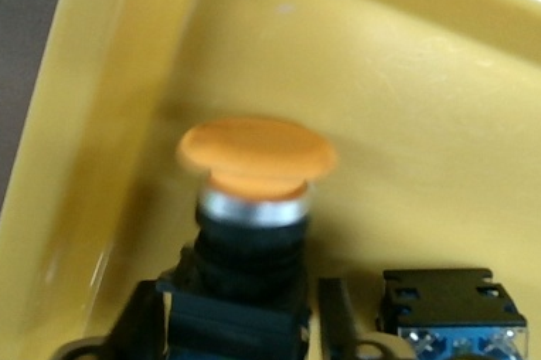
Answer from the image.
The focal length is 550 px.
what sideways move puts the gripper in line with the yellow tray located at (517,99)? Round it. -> 8 cm right.
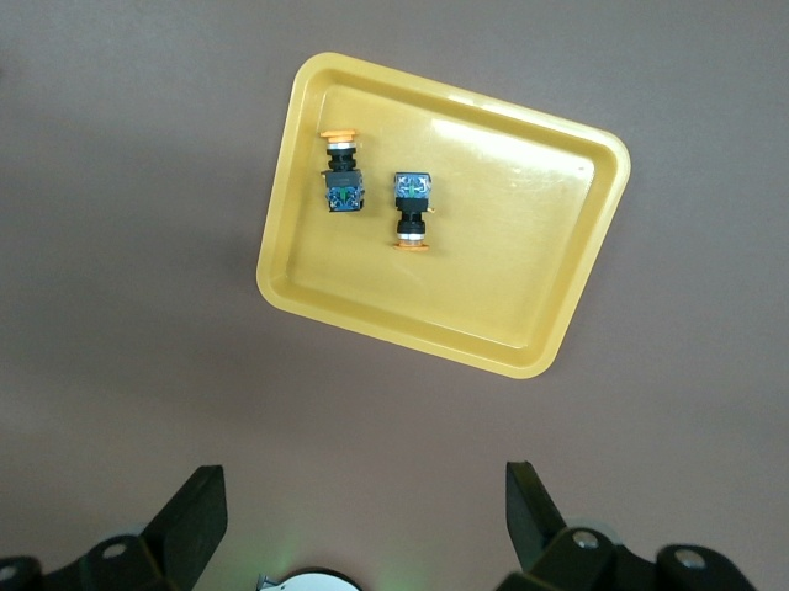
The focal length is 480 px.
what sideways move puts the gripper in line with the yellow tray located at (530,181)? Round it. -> 15 cm right.
